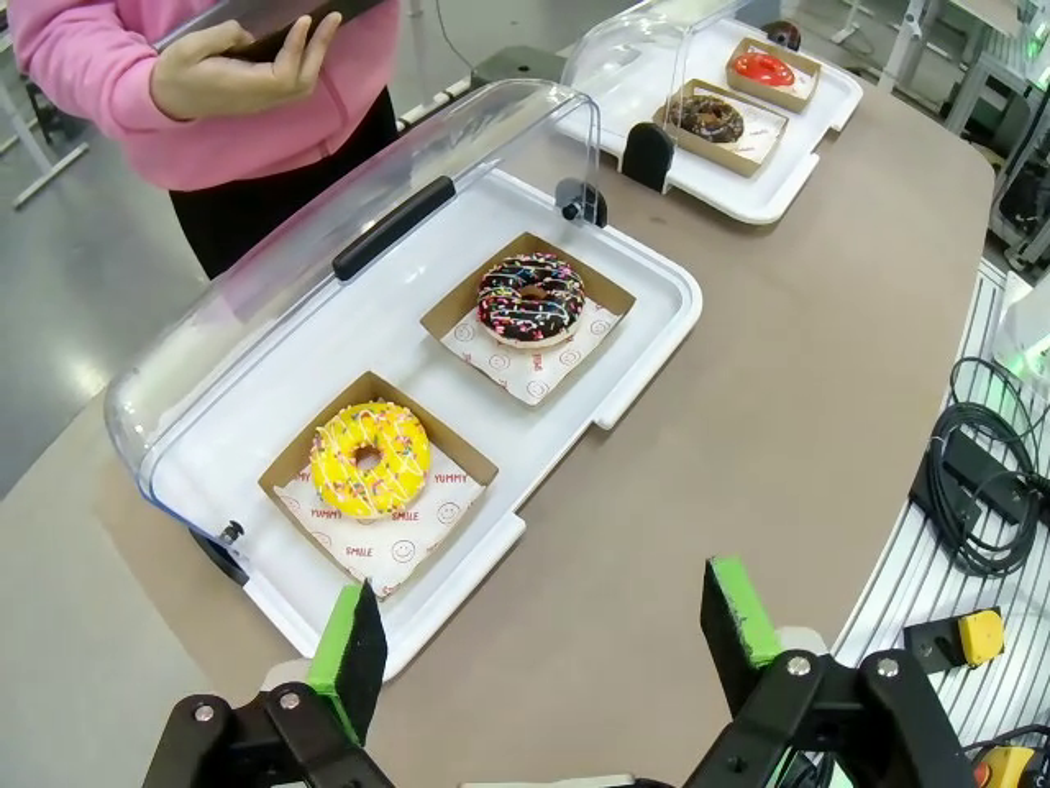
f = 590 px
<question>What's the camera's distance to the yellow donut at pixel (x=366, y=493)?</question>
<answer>~42.6 cm</answer>
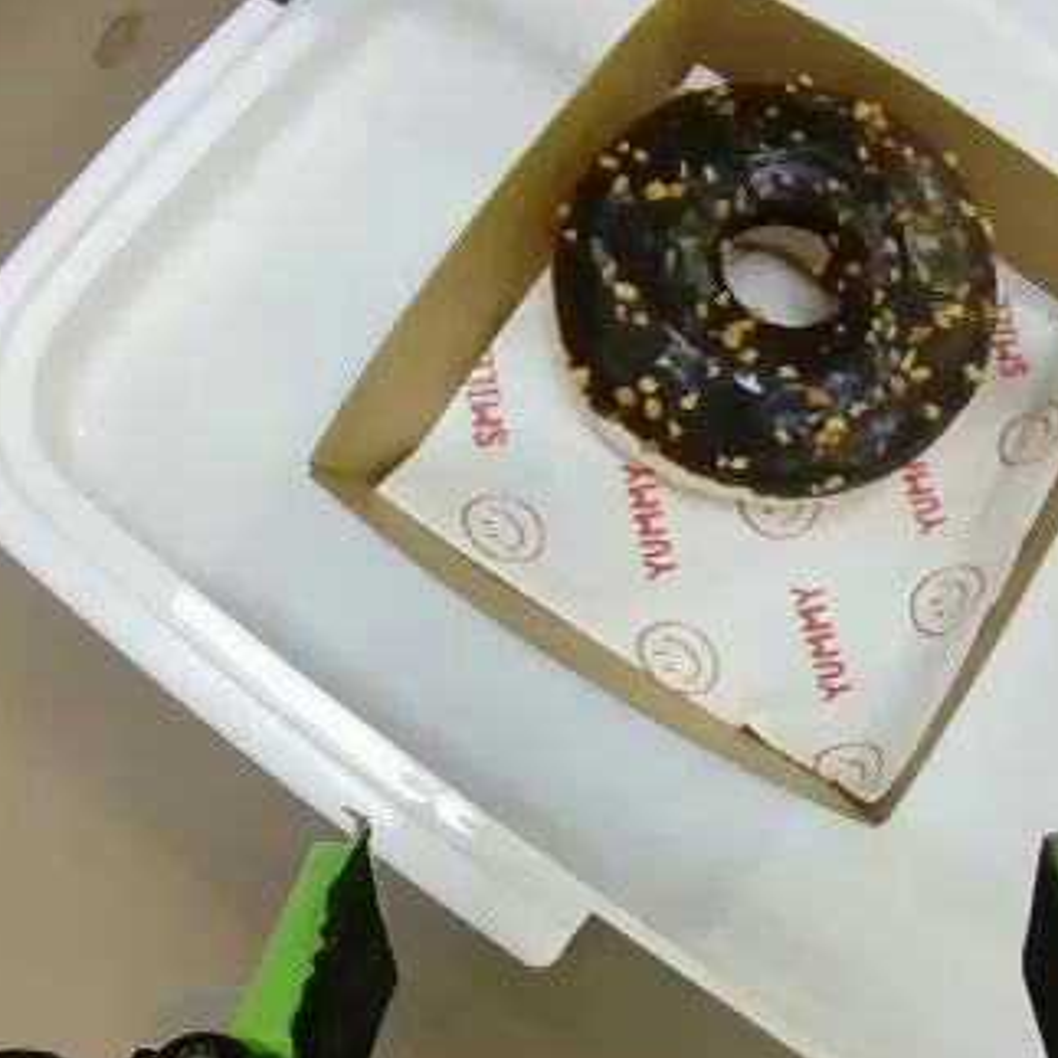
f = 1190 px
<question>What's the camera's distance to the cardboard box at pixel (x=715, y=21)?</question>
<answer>~24.8 cm</answer>
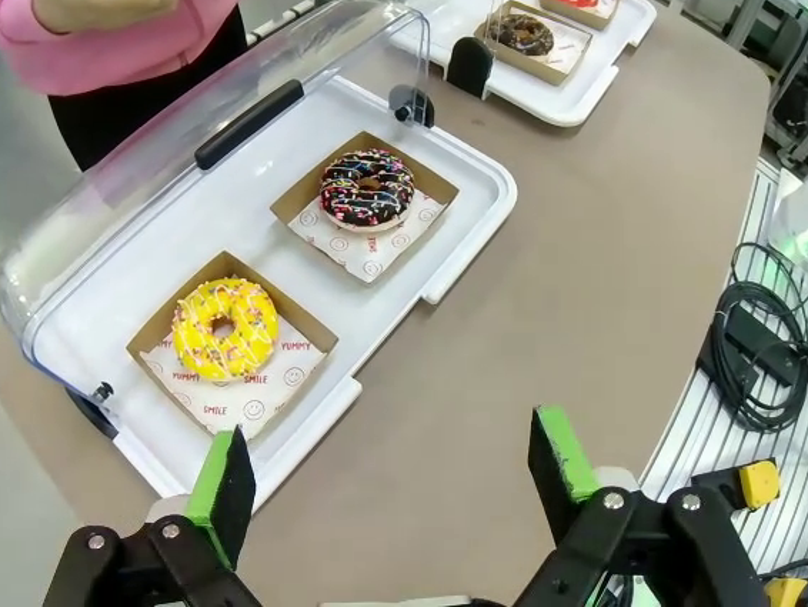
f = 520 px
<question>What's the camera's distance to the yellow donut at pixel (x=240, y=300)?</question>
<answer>~43.6 cm</answer>
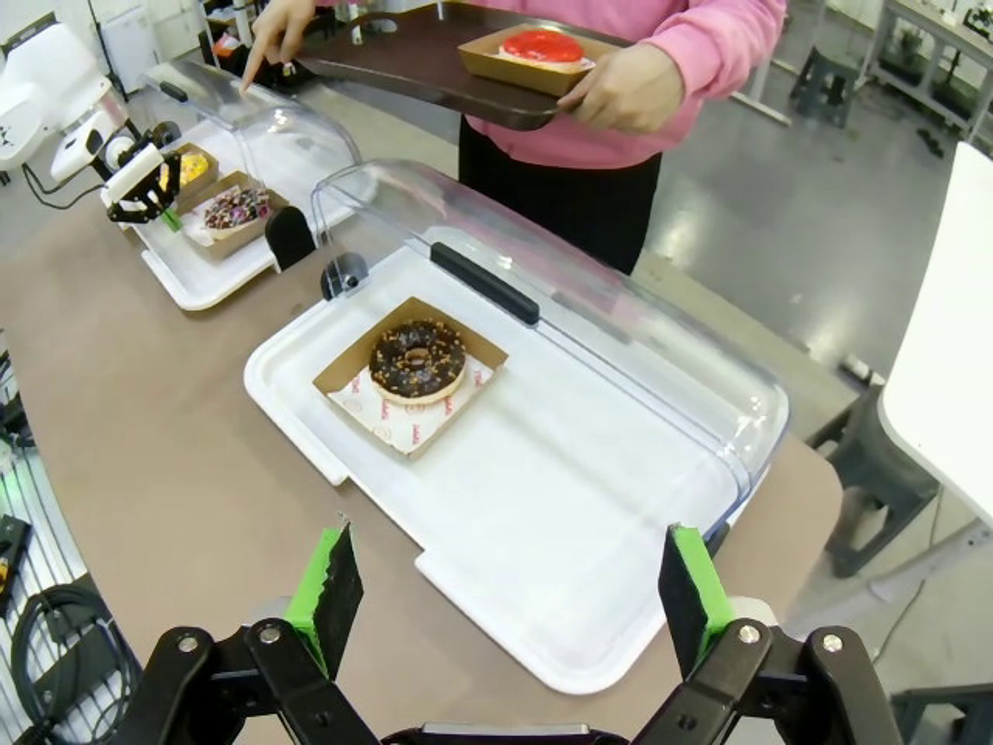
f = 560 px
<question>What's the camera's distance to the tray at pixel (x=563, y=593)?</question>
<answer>~43.1 cm</answer>
